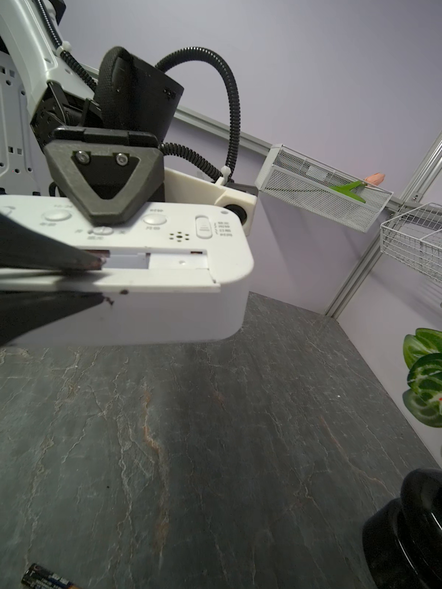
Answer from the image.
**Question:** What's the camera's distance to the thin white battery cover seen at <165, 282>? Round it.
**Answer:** 9 centimeters

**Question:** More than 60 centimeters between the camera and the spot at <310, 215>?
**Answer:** yes

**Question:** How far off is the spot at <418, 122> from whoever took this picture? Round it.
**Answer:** 61 centimeters

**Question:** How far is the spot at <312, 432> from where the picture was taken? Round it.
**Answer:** 39 centimeters

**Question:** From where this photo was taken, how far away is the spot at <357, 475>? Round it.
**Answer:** 35 centimeters

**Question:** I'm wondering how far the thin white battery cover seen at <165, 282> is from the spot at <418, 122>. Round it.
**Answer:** 86 centimeters

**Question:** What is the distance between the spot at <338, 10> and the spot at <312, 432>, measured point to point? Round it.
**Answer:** 88 centimeters

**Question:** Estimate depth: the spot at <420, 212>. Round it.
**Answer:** 58 centimeters

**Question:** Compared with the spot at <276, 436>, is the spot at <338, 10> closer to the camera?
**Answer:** no

